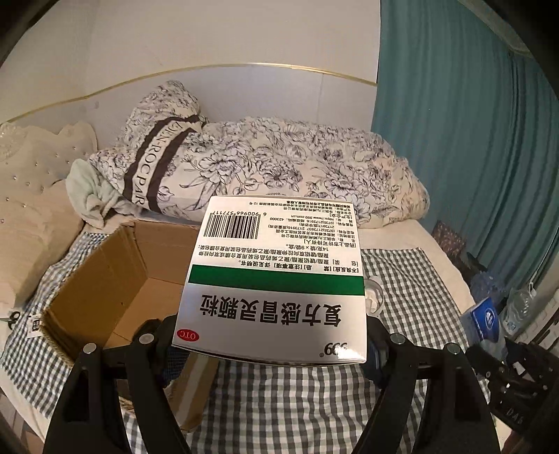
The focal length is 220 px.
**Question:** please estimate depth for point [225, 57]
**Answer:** Around 89.0 centimetres.

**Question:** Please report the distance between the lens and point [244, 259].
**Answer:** Around 8.7 centimetres.

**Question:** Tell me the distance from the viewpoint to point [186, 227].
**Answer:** Around 33.3 centimetres.

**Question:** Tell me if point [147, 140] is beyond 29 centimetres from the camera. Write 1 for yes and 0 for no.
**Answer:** 1

